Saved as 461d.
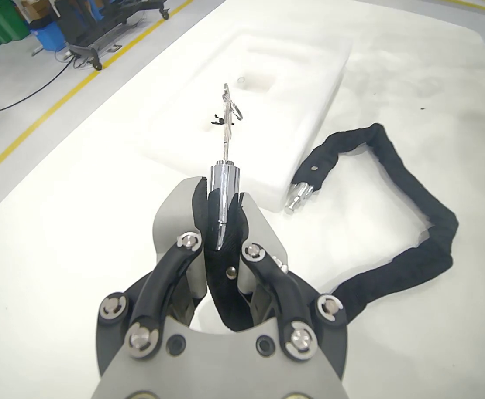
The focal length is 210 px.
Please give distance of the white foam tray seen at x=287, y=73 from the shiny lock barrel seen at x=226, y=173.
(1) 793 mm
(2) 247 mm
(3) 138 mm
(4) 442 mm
2
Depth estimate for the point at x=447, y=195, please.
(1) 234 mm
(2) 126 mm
1
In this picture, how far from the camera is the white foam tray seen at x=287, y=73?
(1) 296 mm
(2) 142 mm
1
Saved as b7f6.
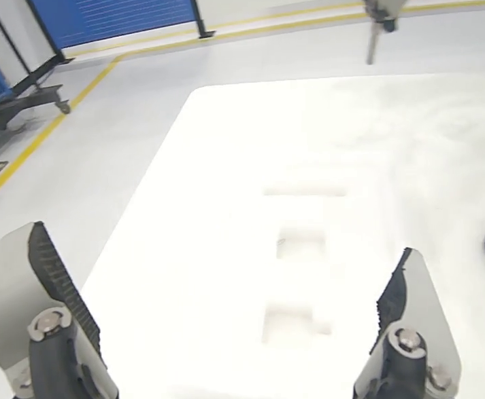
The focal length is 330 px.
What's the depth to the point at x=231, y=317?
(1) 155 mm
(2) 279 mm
2
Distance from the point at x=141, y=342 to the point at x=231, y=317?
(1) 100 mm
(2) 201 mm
1
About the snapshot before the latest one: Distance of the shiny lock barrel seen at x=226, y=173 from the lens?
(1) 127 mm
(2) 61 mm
1
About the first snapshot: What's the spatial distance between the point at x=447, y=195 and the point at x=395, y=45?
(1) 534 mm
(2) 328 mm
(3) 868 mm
2
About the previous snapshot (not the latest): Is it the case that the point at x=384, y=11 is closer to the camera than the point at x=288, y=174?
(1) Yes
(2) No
2
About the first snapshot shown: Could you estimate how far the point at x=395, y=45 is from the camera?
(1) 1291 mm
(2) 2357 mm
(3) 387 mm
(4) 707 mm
3
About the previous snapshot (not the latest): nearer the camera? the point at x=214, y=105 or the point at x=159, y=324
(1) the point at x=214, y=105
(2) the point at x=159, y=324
2
